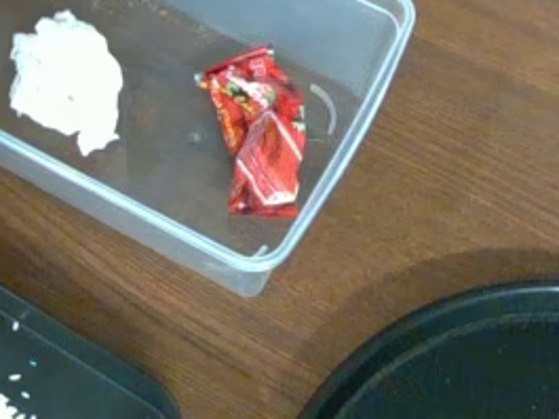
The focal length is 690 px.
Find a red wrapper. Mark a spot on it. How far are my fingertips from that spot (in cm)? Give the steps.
Where the fingertips would meet: at (224, 418), depth ≈ 9.5 cm
Red wrapper: at (258, 100), depth ≈ 42.6 cm
Forward = object depth - fingertip depth = 42.6 - 9.5 = 33.1 cm
Right of the fingertips ≈ 1.8 cm
Down from the fingertips ≈ -8.1 cm
Distance = sqrt(forward^2 + right^2 + down^2) = sqrt(33.1^2 + 1.8^2 + (-8.1)^2) = 34.1 cm
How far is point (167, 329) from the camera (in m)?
0.399
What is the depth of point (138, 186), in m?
0.433
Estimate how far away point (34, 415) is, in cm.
37.3
